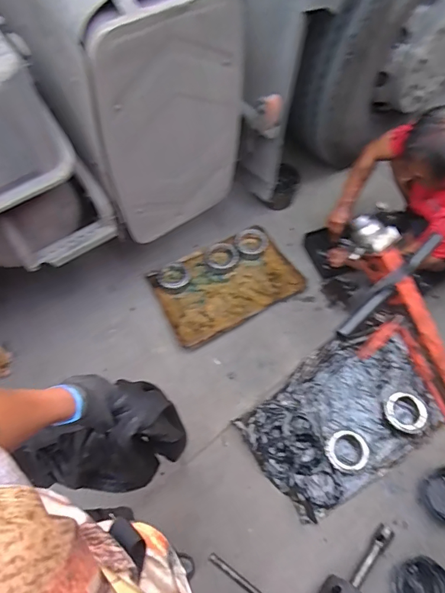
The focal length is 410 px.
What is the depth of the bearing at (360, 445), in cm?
135.6
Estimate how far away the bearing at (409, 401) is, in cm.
141.6
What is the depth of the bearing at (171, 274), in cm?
169.3
